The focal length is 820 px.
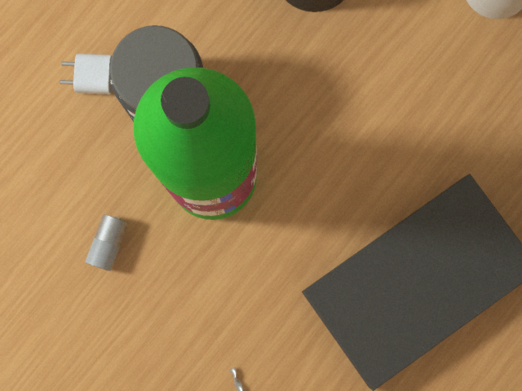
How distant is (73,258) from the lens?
31.90 inches

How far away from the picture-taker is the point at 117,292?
806 millimetres

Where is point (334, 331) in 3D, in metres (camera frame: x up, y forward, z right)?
(-0.127, 0.769, 0.069)

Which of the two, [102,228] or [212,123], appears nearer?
[212,123]

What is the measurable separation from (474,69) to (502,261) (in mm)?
200

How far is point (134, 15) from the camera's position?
84.2 cm

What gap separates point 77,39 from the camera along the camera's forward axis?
2.753 feet

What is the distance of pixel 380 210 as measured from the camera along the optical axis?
2.681 feet

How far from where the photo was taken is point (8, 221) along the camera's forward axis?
81.5 cm

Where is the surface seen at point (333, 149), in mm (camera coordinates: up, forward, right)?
(46, 825, 73)

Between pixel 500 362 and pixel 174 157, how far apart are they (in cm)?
42.0

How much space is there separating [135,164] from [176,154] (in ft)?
0.90

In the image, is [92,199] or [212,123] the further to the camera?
[92,199]

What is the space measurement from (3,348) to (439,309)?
420 mm

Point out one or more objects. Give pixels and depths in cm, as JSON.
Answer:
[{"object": "bottle", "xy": [199, 141], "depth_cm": 54.4}, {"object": "battery", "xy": [107, 242], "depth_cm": 78.7}]

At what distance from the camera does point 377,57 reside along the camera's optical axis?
2.747ft

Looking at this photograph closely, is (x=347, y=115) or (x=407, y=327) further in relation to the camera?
(x=347, y=115)

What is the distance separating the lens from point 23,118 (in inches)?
32.61
